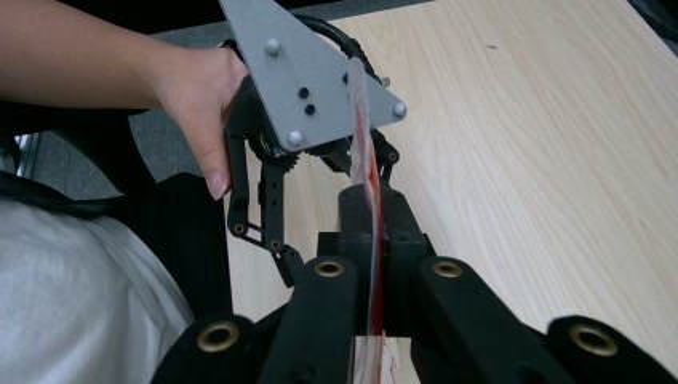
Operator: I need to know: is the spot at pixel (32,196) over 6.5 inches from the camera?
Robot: Yes.
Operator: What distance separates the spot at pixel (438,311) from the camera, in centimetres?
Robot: 6.2
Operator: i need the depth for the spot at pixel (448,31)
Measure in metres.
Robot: 0.481
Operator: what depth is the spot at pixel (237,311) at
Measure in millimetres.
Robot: 340
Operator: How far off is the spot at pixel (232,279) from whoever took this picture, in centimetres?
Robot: 35.3
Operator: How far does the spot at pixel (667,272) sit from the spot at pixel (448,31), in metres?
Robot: 0.374
